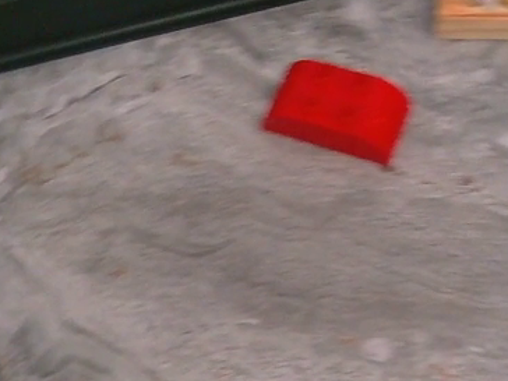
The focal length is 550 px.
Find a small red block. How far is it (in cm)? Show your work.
Position in the image: (334, 108)
Edges: (279, 90), (402, 127)
Size in pixels = √((402 − 279)² + (127 − 90)²) = 128 px
Physical size ≈ 5.8 cm
Distance from the camera = focal length × physical size ÷ size in pixels = 550 × 5.8 ÷ 128 = 24.9 cm
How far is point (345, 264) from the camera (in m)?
0.238
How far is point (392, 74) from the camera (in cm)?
26.3
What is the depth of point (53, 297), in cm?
25.5
